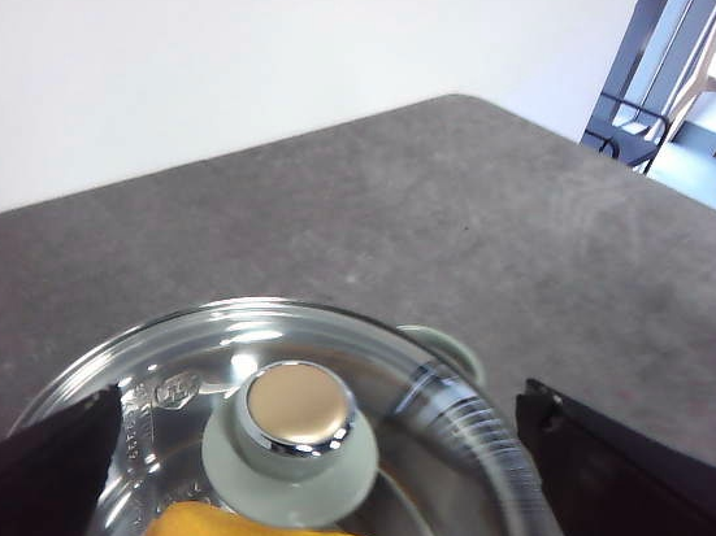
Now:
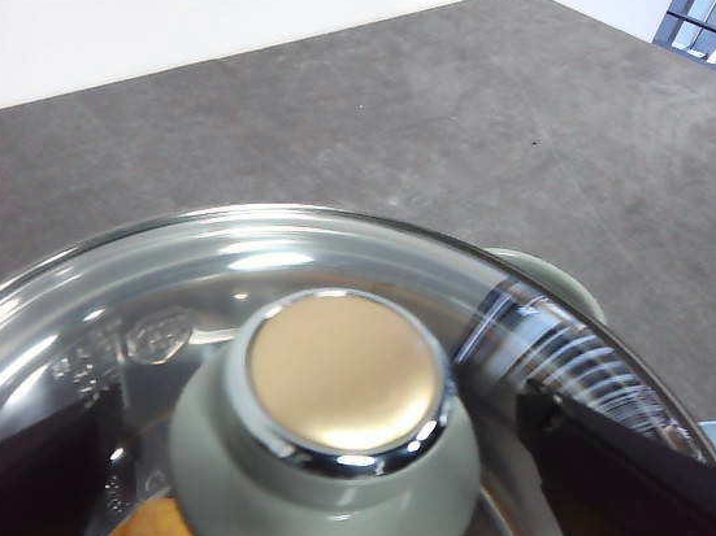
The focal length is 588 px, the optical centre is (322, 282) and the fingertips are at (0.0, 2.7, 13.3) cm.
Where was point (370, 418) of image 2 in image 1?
[311, 428]
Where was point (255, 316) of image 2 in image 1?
[250, 376]
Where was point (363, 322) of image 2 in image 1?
[309, 380]
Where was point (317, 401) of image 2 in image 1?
[284, 420]
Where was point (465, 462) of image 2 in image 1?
[366, 455]
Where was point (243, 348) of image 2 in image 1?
[245, 394]
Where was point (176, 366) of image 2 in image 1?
[191, 411]
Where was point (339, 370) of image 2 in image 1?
[296, 404]
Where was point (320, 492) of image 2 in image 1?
[287, 467]
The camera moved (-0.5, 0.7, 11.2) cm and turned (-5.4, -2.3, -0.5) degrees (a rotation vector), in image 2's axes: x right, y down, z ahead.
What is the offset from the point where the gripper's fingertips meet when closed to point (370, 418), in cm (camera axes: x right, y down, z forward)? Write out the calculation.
Same point in image 1: (311, 428)
Lens distortion: small
Without the rotation = (311, 428) rotated by (5.4, 2.3, 0.5) degrees = (334, 370)
Shift in y = 370 - 418 = -48 px
Pixels from centre = 370 - 282 = 88 px
Depth = (focal length * move down - pixels from centre * move ahead) / shift = (588 * 0.7 - 88 * 11.2) / (-48) = (411.6 - 985.6) / (-48) = -574 / (-48) = 12.0 cm
Right of the camera = (x - centre x) * depth / focal length = (370 - 322) * 12.0 / 588 = 1.0 cm
Down from the camera = (y - centre y) * depth / focal length = (418 - 282) * 12.0 / 588 = 2.8 cm
From the fingertips = (right, down, depth) - fingertips = (1.0, 2.8, 12.0) - (0.0, 2.7, 13.3) = (1.0, 0.1, -1.3) cm
Between the fingers? yes
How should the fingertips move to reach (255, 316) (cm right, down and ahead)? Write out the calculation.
Same point in image 1: (250, 376)
Lens distortion: small
Without the rotation = (250, 376) rotated by (5.4, 2.3, 0.5) degrees = (274, 319)
Shift in x = 274 - 255 = 19 px
Pixels from centre = 274 - 322 = -48 px
Depth = (focal length * move right - pixels from centre * move ahead) / shift = (588 * (-0.5) - (-48) * 11.2) / 19 = (-294 - (-537.6)) / 19 = 243.6 / 19 = 12.8 cm
Right of the camera = (x - centre x) * depth / focal length = (255 - 322) * 12.8 / 588 = -1.5 cm
Down from the camera = (y - centre y) * depth / focal length = (316 - 282) * 12.8 / 588 = 0.7 cm
From the fingertips = (right, down, depth) - fingertips = (-1.5, 0.7, 12.8) - (0.0, 2.7, 13.3) = (-1.5, -2.0, -0.5) cm
Between the fingers? no
